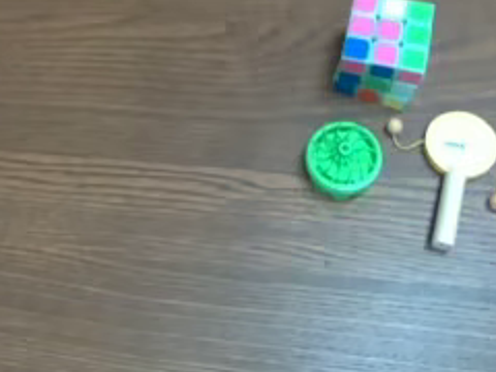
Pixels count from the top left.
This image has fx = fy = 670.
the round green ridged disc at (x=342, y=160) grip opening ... 5.1 cm
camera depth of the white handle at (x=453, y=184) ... 45.9 cm
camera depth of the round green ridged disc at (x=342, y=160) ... 46.0 cm
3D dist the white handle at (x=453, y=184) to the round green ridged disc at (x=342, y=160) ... 7.8 cm
